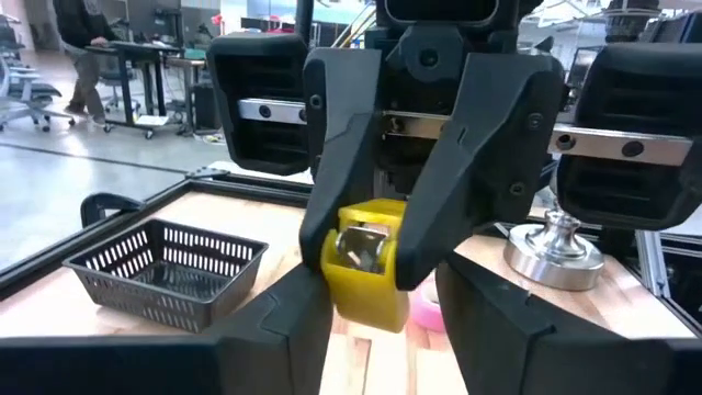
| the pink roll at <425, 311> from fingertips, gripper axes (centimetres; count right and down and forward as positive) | (+6.3, +17.9, +21.2) |
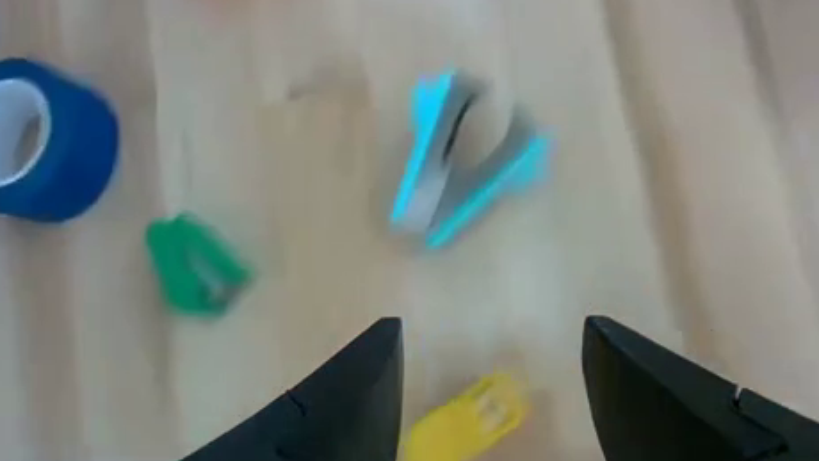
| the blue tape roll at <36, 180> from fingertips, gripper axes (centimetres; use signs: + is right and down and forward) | (-16.2, -0.6, +10.9) |
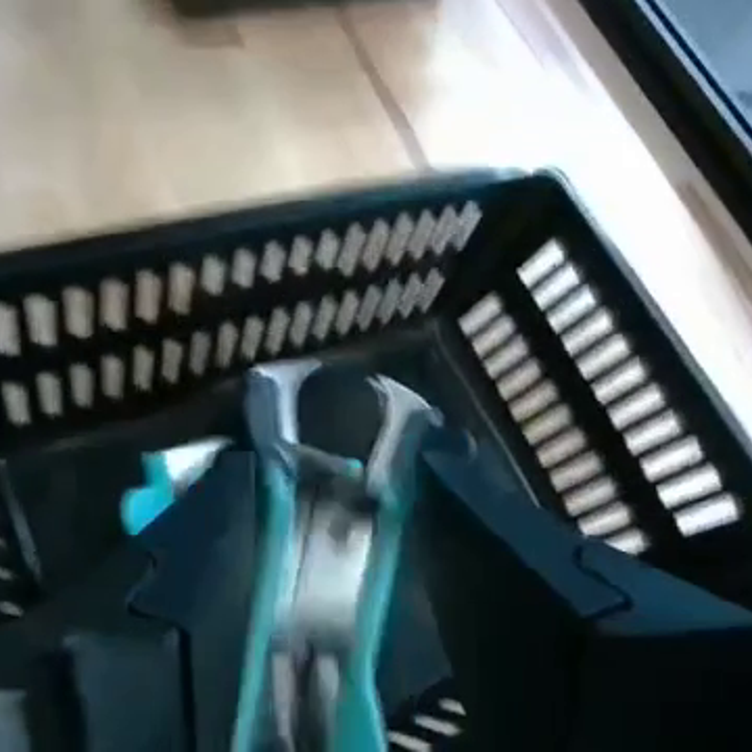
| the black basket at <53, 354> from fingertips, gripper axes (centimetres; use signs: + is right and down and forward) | (-5.6, -1.2, +3.0) |
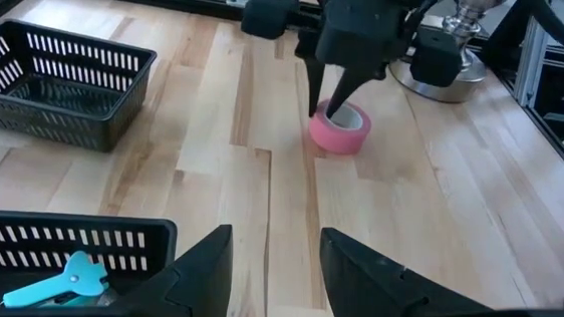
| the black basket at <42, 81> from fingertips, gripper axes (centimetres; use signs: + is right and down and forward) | (-23.0, -4.0, +26.2) |
